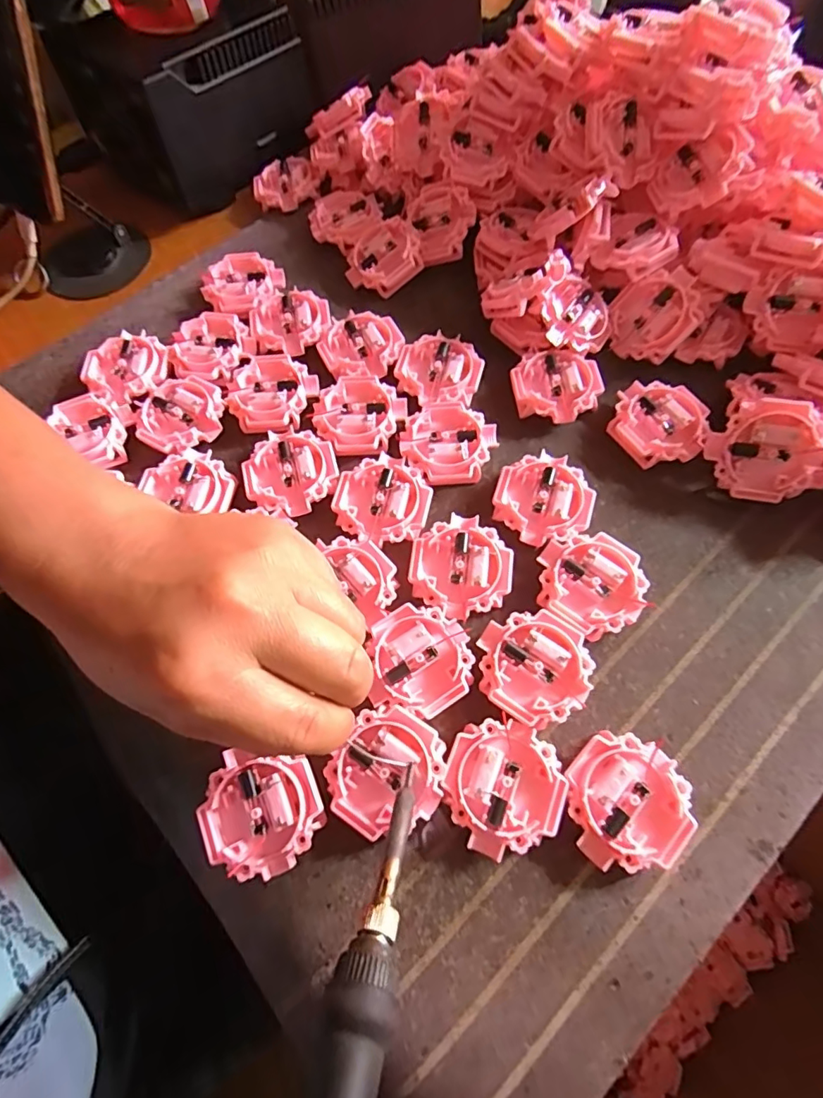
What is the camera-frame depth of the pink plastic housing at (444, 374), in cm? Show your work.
Opposite edges: (393, 369), (483, 369)
Physical size across the line of sight ≈ 5.7 cm
Size in the image = 483 - 393 = 90 px
Focal length ≈ 500 px
Depth = focal length × physical size / size in the image = 500 × 5.7 / 90 = 31.7 cm
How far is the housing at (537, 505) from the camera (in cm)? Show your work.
Opposite edges: (492, 500), (595, 499)
Physical size across the line of sight ≈ 5.8 cm
Size in the image = √((595 - 492)² + (500 - 499)²) = 103 px
Depth = focal length × physical size / size in the image = 500 × 5.8 / 103 = 28.2 cm
